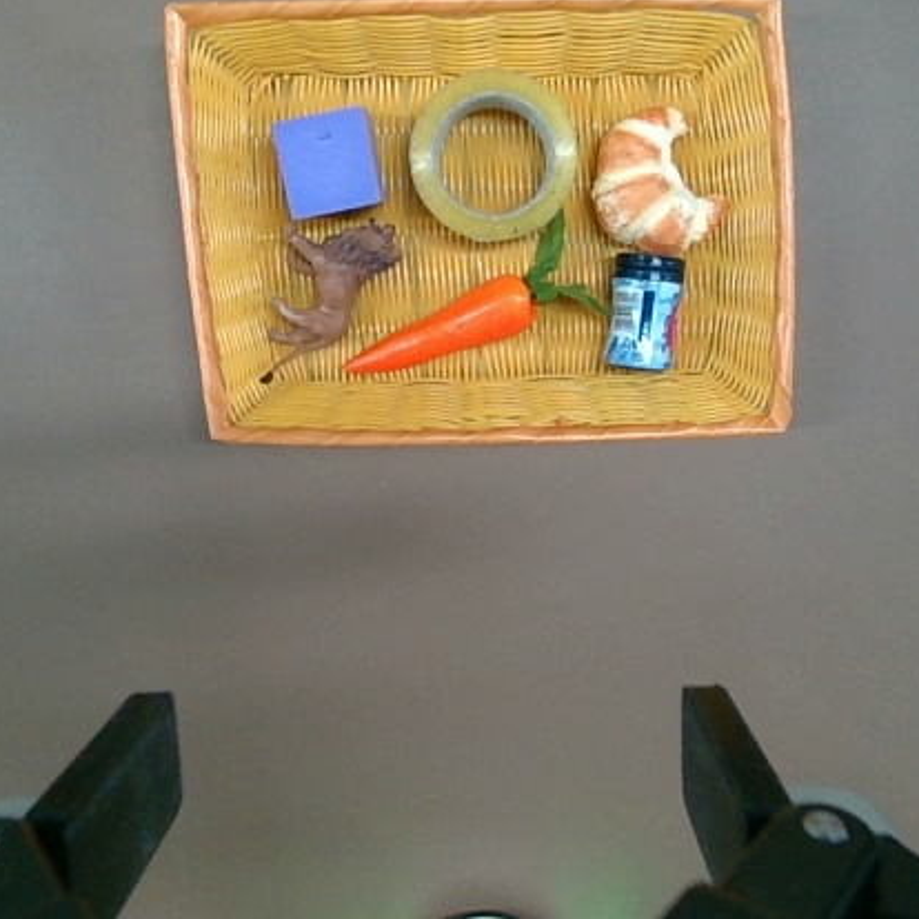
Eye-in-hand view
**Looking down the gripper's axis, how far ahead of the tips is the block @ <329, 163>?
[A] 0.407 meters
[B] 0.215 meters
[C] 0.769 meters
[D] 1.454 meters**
[A] 0.407 meters

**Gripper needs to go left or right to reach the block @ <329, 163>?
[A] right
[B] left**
[B] left

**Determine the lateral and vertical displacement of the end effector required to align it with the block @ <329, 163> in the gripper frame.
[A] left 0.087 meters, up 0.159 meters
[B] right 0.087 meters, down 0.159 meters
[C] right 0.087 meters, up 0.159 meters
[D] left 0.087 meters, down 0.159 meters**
[A] left 0.087 meters, up 0.159 meters

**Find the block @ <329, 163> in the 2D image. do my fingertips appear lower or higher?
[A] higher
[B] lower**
[B] lower

